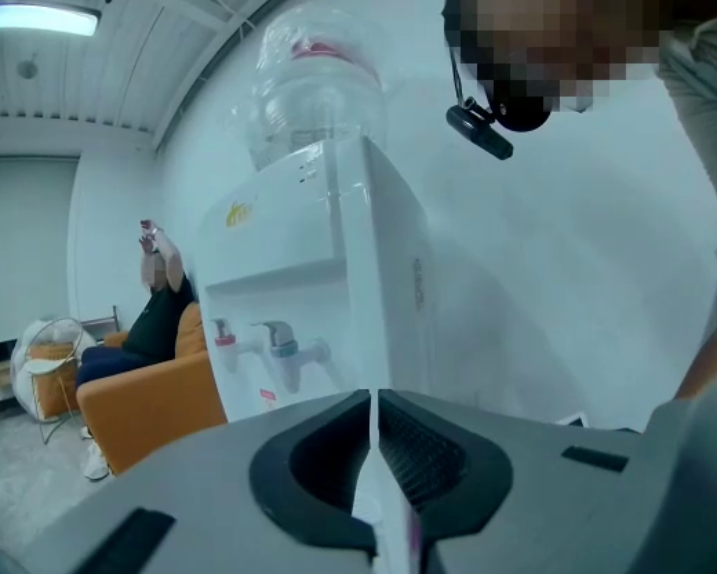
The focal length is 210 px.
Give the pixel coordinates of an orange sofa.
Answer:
[152, 393]

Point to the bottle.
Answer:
[317,90]

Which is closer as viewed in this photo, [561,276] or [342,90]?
[342,90]

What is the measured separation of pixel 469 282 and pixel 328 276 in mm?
365

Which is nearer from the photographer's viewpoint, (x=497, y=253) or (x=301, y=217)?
(x=301, y=217)

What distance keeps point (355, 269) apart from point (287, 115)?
0.847 feet

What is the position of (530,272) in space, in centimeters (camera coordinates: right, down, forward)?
(36.7, -3.0, 36.5)

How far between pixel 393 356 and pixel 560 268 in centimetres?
44.5

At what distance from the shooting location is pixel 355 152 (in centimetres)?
14.4

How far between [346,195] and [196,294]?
1388 millimetres

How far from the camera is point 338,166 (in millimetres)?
151

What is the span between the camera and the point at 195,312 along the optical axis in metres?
0.76

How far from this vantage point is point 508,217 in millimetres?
373

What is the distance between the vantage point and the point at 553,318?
34.6 centimetres

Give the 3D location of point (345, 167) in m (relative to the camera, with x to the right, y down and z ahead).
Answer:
(-0.011, -0.093, 0.149)

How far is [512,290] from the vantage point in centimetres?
38.9

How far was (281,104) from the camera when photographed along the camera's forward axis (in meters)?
0.23

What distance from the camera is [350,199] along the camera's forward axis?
5.86 inches

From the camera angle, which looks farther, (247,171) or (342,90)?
(247,171)
